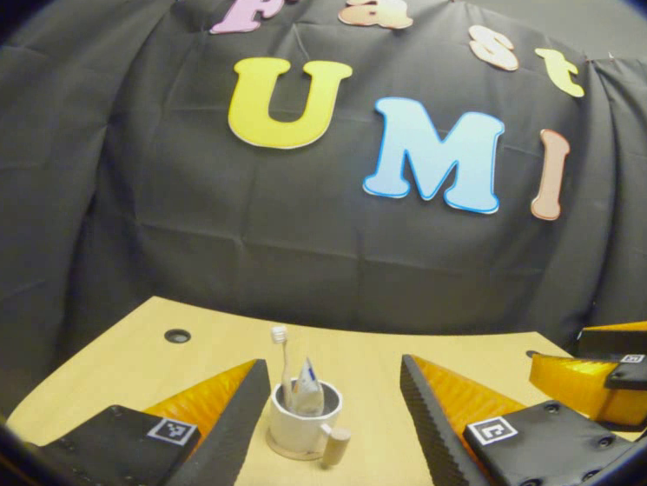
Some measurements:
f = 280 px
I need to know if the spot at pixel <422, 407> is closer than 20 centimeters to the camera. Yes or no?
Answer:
yes
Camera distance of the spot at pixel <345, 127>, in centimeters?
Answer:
Depth: 76.8 centimeters.
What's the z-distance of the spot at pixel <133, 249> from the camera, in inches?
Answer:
Roughly 32.9 inches.
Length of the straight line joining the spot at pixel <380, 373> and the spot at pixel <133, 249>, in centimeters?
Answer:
They're about 91.1 centimeters apart.
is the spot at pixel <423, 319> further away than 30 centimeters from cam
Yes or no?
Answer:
yes
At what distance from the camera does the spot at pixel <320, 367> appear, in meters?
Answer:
Somewhere near 0.545 meters.
